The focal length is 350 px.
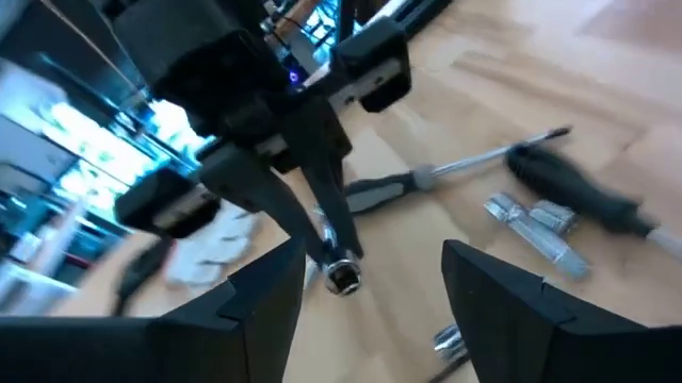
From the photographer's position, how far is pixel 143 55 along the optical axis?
14.9cm

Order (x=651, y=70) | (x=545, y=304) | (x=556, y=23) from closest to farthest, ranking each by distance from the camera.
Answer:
(x=545, y=304), (x=651, y=70), (x=556, y=23)

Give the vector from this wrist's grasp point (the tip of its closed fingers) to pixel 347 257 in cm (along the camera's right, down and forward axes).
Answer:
(-0.8, 1.0, 5.1)

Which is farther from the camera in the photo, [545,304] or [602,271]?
[602,271]

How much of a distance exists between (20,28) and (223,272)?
462.5cm

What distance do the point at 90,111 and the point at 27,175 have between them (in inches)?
35.34

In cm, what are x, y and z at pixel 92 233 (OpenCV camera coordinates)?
(-249.2, 38.4, 337.6)

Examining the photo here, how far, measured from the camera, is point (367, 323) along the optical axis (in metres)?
0.25

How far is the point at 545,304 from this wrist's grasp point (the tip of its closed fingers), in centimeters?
5.3

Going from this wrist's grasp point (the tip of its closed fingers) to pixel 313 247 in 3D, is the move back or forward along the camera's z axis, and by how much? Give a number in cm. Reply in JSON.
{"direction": "forward", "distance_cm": 6.4}

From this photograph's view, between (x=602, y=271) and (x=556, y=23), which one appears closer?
(x=602, y=271)

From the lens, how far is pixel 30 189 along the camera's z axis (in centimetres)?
355.2

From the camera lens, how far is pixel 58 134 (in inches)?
145.15

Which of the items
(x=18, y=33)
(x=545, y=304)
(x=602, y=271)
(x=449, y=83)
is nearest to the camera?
(x=545, y=304)

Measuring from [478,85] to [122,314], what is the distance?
61.9cm

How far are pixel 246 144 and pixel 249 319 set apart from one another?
14.8 cm

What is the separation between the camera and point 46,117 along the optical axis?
3.62 meters

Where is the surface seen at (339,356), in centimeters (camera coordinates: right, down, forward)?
(-0.4, 12.0, 25.3)

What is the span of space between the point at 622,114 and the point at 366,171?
21.4cm

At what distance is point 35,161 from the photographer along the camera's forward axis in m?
3.59

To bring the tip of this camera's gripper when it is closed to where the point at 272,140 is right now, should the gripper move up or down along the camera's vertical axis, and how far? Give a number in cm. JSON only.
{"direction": "up", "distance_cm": 5.0}

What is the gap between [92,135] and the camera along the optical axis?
382.4 centimetres

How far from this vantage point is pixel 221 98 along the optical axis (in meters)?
0.18

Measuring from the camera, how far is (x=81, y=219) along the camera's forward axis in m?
2.95

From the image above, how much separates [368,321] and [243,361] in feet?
0.69

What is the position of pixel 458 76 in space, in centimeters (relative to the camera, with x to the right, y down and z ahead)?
(11.9, -12.3, 35.7)
